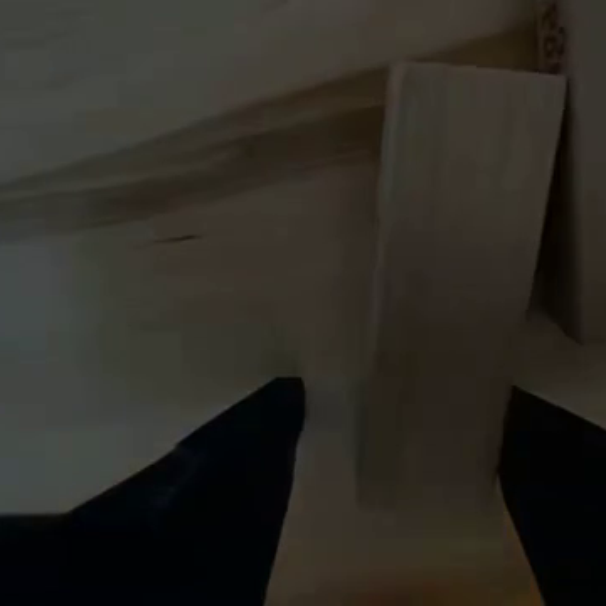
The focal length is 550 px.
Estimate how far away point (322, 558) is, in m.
0.116
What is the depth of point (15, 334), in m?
0.100
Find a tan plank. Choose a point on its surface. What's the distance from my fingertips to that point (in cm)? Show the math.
Where the fingertips would meet: pixel (399, 398), depth ~ 10.9 cm
Tan plank: pixel (470, 142), depth ~ 7.8 cm
Ahead = object depth - fingertip depth = 7.8 - 10.9 = -3.1 cm
Right of the fingertips ~ 0.7 cm
Down from the fingertips ~ -4.2 cm
Distance = sqrt(ahead**2 + right**2 + down**2) = sqrt((-3.1)**2 + 0.7**2 + (-4.2)**2) = 5.3 cm
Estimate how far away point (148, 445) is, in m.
0.107
